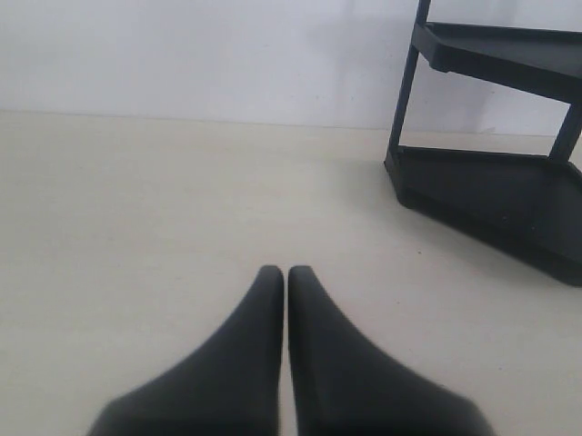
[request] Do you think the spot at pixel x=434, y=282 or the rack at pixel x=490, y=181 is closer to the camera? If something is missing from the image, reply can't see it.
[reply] The spot at pixel x=434, y=282
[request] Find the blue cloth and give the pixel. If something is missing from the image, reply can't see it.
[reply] can't see it
